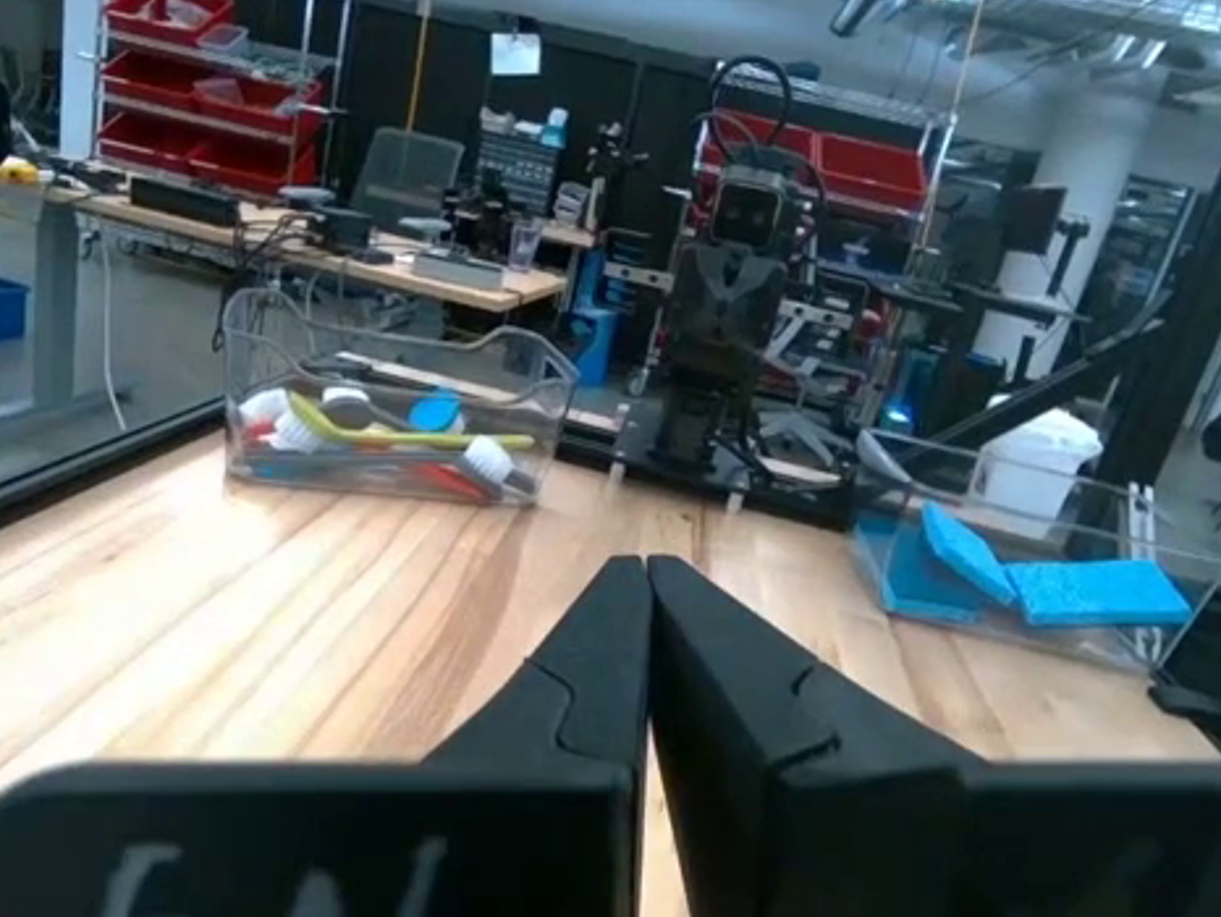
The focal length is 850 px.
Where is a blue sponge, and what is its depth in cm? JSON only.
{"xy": [1117, 590], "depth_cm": 60.9}
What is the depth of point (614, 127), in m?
4.668
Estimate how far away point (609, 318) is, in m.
4.412
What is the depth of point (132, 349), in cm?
341.9
